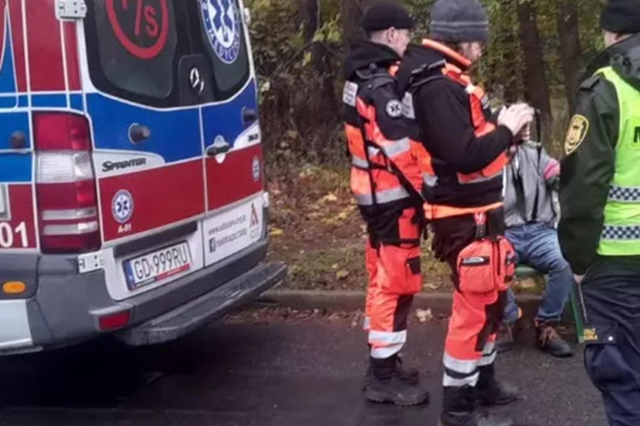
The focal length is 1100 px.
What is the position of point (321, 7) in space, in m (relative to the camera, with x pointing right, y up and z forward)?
(0.02, 2.89, 15.60)

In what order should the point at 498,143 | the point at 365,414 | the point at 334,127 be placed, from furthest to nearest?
the point at 334,127, the point at 365,414, the point at 498,143

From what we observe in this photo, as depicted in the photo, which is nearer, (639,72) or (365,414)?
(639,72)

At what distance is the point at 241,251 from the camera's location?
20.1 feet

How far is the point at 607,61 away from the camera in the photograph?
3786 mm

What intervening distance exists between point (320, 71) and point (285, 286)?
7540mm

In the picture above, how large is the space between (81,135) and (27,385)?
1918 millimetres

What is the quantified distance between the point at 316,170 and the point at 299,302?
5.18 m

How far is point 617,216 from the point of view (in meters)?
3.69

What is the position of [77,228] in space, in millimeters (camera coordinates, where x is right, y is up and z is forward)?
(-1063, -67, 4851)

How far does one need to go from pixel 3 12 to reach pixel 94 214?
37.9 inches

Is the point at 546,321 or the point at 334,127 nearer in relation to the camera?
the point at 546,321

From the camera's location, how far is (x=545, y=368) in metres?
5.82

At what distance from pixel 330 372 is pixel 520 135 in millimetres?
2045

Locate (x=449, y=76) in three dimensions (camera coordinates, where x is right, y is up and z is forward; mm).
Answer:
(533, 561, 4539)

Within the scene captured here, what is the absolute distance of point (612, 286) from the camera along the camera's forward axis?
3.73 meters

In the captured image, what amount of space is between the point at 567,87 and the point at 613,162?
52.8 feet

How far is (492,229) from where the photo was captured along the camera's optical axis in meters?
4.68

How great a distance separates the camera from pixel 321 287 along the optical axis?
756 cm

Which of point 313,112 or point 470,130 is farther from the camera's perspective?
point 313,112

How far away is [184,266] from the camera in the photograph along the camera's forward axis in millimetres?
5564

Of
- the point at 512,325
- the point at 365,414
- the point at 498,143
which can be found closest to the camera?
the point at 498,143

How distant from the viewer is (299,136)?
14119 mm
